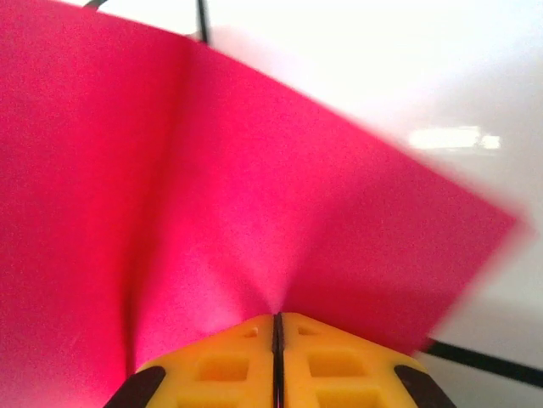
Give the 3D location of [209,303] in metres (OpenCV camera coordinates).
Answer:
(-0.019, 0.029, 0.102)

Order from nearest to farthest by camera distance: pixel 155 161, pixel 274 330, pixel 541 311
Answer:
1. pixel 541 311
2. pixel 274 330
3. pixel 155 161

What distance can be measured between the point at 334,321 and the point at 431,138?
4.9 centimetres

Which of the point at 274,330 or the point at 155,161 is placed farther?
the point at 155,161

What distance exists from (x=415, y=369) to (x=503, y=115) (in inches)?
1.86

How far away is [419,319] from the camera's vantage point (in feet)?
0.236

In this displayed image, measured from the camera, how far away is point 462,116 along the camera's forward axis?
0.194 feet

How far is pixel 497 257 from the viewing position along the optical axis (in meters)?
0.061

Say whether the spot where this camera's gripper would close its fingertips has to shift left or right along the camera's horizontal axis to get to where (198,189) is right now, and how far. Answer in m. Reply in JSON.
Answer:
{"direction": "left", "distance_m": 0.024}

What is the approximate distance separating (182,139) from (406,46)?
0.209 ft

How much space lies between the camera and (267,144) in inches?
3.38

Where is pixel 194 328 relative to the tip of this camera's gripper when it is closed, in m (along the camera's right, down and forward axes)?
(-0.026, 0.004, 0.013)

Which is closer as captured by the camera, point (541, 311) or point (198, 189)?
point (541, 311)

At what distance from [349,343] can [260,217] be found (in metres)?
0.038

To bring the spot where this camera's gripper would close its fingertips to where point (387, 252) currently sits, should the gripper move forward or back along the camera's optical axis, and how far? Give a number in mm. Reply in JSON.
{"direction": "back", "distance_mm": 20}

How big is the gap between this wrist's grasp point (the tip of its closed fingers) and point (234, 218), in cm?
3.4

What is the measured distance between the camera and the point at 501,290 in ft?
0.201

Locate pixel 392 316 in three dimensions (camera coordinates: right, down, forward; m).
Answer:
(0.027, 0.025, 0.075)

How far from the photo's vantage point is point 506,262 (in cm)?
6.0

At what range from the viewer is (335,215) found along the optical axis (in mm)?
79

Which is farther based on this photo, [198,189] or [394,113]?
[198,189]

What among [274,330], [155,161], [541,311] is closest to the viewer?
[541,311]

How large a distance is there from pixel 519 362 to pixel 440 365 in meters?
0.015

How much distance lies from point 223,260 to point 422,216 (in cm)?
5.5

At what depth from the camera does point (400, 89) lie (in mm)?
64

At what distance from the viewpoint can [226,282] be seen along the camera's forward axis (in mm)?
98

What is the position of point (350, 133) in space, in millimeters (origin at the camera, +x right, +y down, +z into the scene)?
(17, -16, 73)
